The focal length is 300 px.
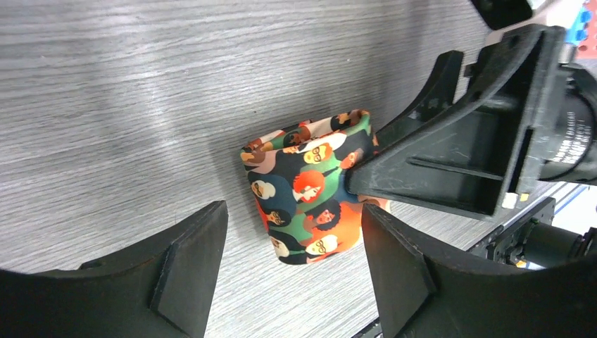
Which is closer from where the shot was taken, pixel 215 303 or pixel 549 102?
pixel 549 102

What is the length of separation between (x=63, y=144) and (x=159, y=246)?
90 millimetres

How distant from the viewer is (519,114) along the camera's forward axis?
150 mm

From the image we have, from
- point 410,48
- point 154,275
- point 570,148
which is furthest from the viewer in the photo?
point 410,48

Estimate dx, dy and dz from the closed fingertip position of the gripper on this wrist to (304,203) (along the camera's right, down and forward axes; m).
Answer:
(0.006, 0.000, 0.017)

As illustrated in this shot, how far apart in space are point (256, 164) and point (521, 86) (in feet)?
0.463

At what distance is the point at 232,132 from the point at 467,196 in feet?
0.458

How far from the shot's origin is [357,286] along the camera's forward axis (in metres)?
0.280

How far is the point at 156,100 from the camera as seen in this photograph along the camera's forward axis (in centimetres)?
15.4

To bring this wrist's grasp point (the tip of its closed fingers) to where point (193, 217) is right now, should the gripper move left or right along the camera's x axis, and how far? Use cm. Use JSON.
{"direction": "left", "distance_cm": 3.7}

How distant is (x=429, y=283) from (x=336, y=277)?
198mm

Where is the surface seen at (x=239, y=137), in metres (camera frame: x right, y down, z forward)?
(-0.036, -0.019, 0.183)

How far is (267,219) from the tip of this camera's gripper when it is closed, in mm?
36

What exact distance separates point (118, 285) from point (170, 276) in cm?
2.4

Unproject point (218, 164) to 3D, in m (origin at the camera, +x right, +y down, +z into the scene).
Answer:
(-0.047, -0.003, 0.180)

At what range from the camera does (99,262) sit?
7.4 centimetres

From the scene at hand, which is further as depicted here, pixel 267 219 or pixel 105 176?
pixel 267 219

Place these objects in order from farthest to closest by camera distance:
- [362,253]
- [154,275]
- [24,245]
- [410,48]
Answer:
[362,253] > [410,48] > [24,245] > [154,275]

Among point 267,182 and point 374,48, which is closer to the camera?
point 267,182

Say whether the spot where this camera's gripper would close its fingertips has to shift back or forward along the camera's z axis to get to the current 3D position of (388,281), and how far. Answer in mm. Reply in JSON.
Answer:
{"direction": "back", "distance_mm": 42}

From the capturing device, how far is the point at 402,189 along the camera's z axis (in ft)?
0.553

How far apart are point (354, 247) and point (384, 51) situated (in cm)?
16.3

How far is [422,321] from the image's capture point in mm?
78

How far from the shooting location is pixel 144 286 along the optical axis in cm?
7.0

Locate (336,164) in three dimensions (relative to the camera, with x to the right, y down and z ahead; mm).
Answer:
(21, -3, 164)

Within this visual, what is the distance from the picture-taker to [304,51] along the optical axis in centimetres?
19.5

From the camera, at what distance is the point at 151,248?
0.086 meters
